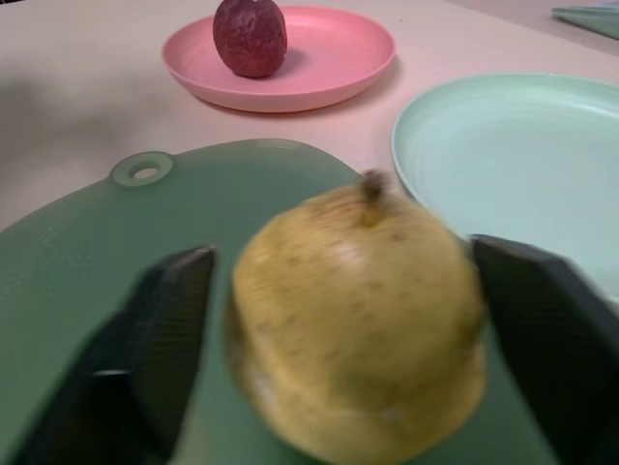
In this image, the depth of the spot at (191,165) is roughly 23 cm.
The z-distance from the camera to the spot at (489,94) is 27 cm.
Seen from the camera, the spot at (540,150) lies at a depth of 24 cm.
Measured from the camera, the spot at (369,148) is 24 cm away.
The spot at (603,131) sits deeper in the scene than the spot at (554,449), by 18 cm.
Measured from the camera, the spot at (372,160) is 23 cm away.
Going straight from the spot at (603,131) to the spot at (369,148) covers 15 cm.
